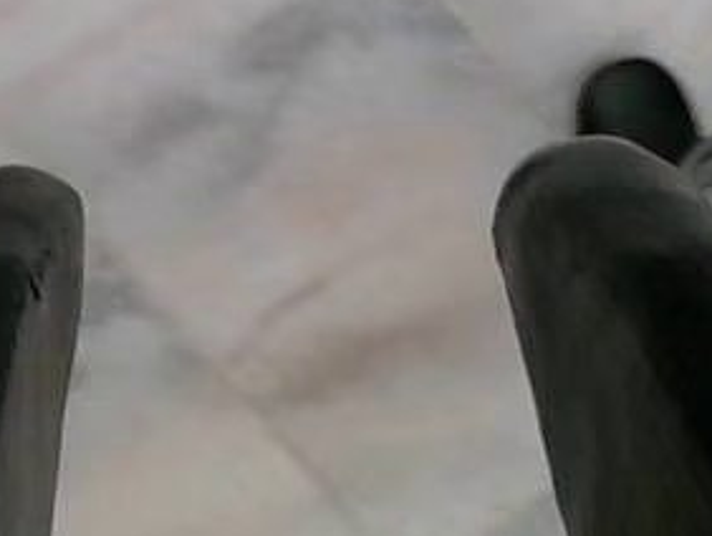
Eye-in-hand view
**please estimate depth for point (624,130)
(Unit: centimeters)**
Depth: 62 cm.

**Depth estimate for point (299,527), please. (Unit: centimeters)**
About 73 cm from the camera.

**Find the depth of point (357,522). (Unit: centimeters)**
Looks like 73 cm.

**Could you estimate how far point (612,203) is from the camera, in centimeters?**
Estimated at 9 cm.

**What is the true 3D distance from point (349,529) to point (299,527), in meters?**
Best guess: 0.03 m.

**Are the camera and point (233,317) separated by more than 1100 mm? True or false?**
False

